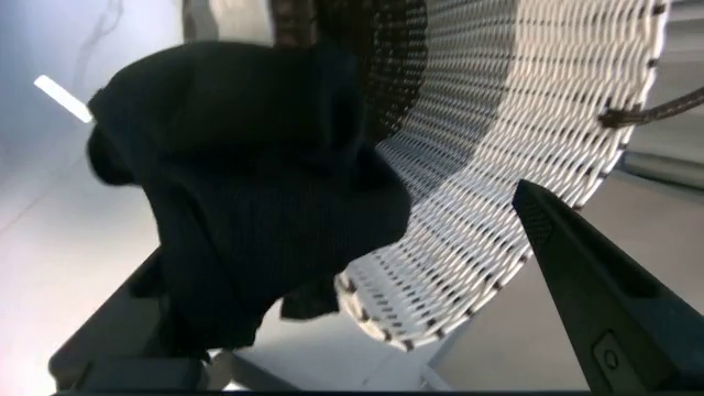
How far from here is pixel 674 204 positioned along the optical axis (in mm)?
1023

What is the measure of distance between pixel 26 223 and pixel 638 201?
149.6 cm

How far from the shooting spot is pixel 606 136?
0.357m

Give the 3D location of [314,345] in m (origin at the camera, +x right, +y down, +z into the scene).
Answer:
(-0.101, 0.396, 0.952)

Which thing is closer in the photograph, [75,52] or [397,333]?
[397,333]

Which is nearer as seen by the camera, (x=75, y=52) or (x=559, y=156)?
(x=559, y=156)

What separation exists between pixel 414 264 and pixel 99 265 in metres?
0.583

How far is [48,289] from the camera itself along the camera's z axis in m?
0.609

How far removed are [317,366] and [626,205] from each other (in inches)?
41.50

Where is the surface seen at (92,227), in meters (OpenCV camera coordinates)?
(-0.452, 0.049, 0.610)

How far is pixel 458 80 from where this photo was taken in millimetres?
529

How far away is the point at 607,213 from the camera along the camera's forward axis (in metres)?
1.102

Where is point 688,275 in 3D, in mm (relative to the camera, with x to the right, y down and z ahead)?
(870, 198, 907)

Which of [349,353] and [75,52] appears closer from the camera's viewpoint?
[75,52]

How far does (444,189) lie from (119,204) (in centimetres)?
55.4

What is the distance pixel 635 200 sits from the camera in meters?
1.082

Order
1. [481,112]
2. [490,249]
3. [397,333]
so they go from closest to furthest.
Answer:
1. [397,333]
2. [490,249]
3. [481,112]

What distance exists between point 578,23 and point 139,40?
60.5 cm

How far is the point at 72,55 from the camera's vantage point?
20.34 inches

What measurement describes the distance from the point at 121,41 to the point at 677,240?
1.368 meters

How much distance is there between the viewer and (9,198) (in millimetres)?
541

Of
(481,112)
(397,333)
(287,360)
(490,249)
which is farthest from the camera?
(287,360)

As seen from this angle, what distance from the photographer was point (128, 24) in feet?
1.752
